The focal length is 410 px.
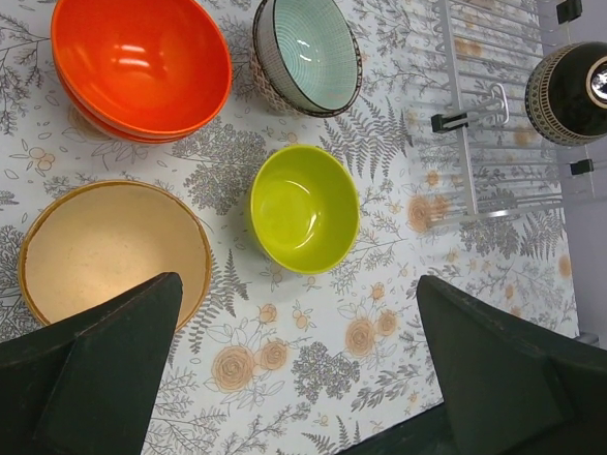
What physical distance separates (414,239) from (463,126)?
141 mm

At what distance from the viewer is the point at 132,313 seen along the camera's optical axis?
10.8 cm

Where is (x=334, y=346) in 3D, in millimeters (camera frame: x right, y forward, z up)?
(32, 417, -123)

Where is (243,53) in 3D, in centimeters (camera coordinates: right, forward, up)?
(-5.8, 39.2, 16.8)

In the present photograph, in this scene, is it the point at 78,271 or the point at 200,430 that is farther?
the point at 200,430

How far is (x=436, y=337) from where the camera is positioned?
0.421 ft

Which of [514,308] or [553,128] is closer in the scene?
[553,128]

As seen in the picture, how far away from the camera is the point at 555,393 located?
2.70 inches

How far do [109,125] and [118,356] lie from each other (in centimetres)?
20.5

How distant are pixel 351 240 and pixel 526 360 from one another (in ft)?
0.986

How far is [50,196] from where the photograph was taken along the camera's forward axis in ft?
0.965

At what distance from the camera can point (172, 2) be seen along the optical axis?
11.23 inches

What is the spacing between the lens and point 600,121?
0.419 meters

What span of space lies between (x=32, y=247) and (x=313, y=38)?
29.1 centimetres

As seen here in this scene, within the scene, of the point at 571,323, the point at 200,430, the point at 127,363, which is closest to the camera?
the point at 127,363

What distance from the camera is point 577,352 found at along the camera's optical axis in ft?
0.252

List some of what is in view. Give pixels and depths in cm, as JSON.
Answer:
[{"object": "lime green bowl", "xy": [302, 208], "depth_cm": 40.2}, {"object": "pale mint bowl", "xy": [308, 44], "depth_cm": 37.8}, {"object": "red-orange bowl", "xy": [140, 50], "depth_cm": 28.8}, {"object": "beige bowl", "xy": [109, 246], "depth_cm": 30.2}]

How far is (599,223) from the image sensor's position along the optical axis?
0.694 m
